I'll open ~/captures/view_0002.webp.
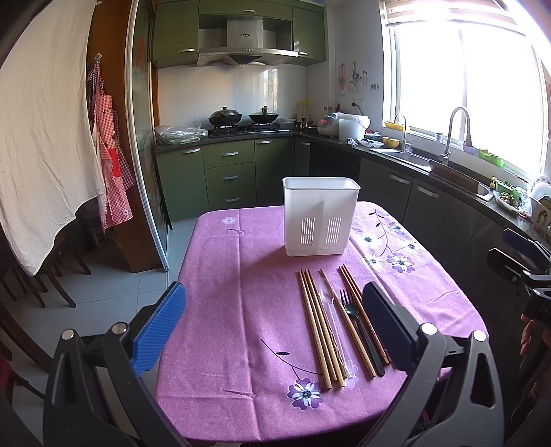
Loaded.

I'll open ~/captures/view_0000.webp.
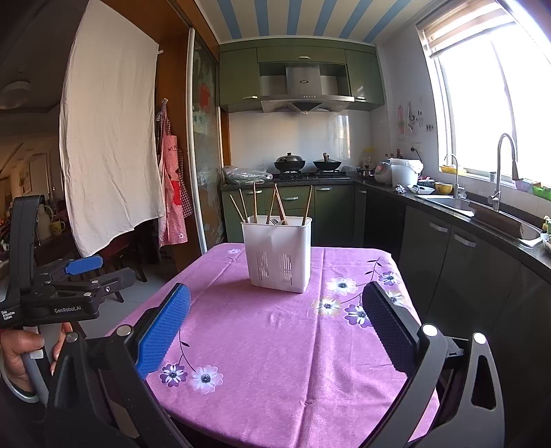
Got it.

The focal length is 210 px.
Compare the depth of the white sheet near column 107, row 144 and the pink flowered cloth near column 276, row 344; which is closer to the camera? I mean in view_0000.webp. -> pink flowered cloth
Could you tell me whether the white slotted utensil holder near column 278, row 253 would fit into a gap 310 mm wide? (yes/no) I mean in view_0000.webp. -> Yes.
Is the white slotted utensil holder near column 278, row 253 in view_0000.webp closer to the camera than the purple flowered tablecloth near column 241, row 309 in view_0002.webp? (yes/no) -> No.
